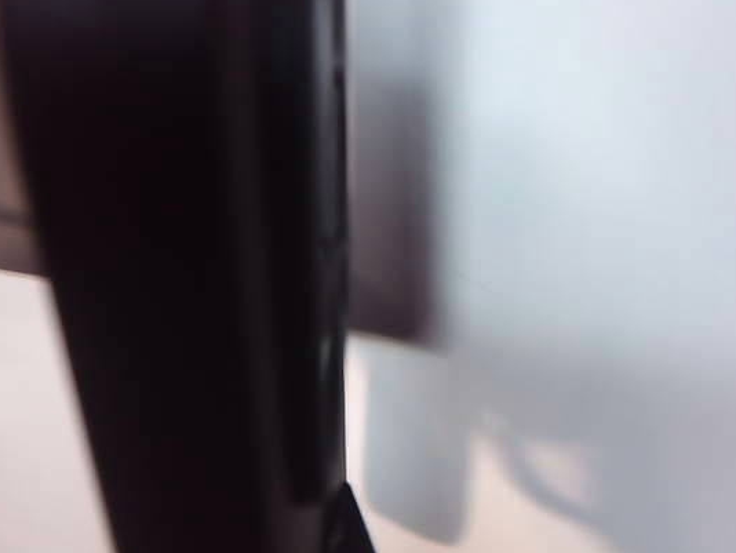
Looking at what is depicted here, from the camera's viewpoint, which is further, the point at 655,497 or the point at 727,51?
the point at 655,497

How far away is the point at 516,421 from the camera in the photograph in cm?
16.9

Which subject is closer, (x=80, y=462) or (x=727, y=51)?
(x=727, y=51)

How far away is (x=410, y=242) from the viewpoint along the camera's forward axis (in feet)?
0.500

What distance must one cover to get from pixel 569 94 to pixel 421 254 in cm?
5.0

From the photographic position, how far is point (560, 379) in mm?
161

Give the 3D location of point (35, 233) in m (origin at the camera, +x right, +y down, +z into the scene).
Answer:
(-0.096, -0.012, 0.182)

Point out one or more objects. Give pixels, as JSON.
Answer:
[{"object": "slippery phone", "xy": [181, 272]}]

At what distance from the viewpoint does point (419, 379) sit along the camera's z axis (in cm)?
17.5

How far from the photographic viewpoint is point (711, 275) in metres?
0.141

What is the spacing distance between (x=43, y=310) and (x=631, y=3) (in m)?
0.199

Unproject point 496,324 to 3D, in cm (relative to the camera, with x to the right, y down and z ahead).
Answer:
(3.3, 1.2, 16.2)

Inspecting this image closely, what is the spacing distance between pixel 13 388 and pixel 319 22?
0.209m

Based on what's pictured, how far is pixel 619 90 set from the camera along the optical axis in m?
0.134

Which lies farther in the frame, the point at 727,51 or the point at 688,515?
the point at 688,515

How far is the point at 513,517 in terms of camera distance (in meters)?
0.179

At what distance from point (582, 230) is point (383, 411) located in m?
0.076

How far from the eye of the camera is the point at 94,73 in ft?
0.234
